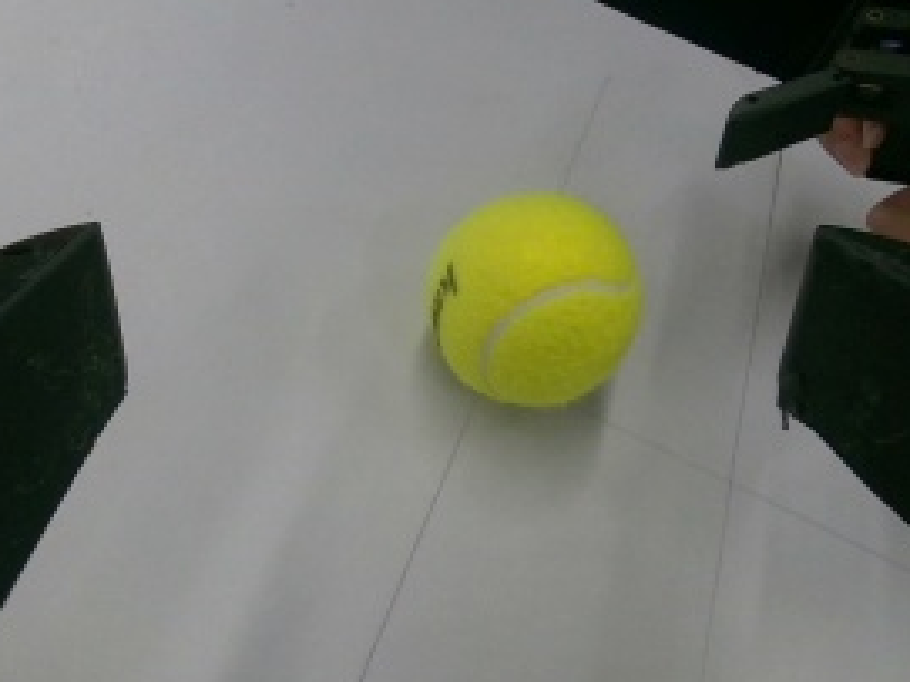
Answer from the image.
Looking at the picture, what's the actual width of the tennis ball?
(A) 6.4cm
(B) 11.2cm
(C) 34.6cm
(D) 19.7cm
A

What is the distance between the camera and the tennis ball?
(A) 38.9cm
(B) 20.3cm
B

